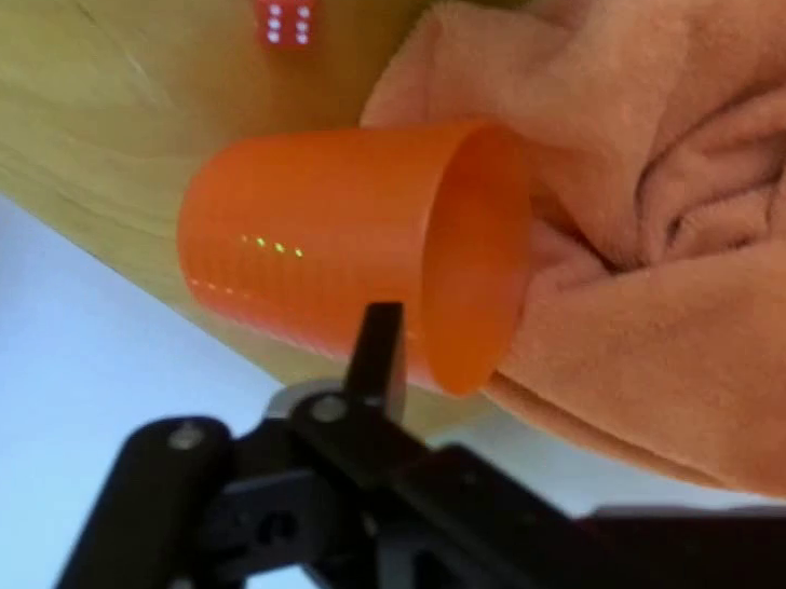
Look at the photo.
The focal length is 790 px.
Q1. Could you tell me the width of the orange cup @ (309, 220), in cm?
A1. About 6 cm.

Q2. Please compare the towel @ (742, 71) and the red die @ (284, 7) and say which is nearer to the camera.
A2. The red die.

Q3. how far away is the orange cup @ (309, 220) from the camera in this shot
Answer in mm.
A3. About 198 mm.

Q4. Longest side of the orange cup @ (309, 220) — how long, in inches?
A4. About 4 in.

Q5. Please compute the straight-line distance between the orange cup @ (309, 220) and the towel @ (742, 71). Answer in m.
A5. About 0.13 m.

